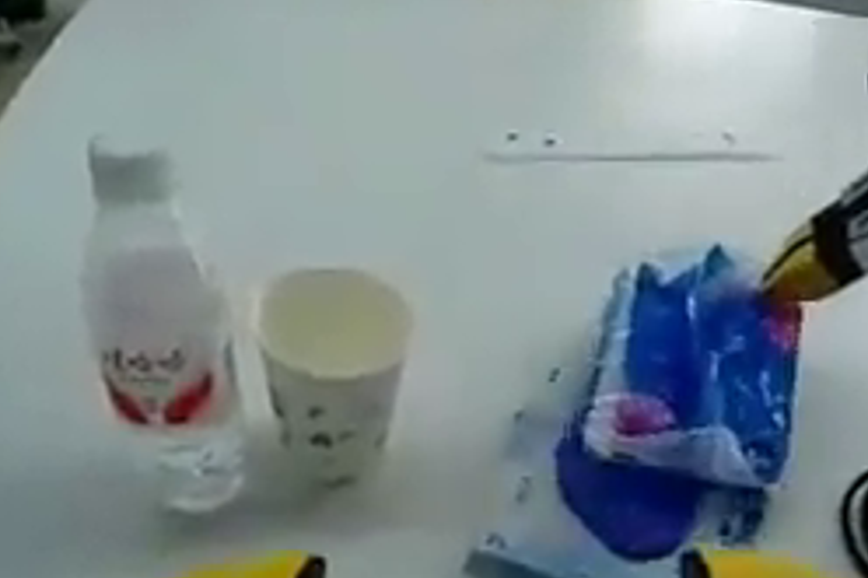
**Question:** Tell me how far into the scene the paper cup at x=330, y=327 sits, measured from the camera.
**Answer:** The camera is 32.9 centimeters from the paper cup at x=330, y=327.

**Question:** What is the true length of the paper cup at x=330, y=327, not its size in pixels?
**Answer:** Maybe 9.7 centimeters.

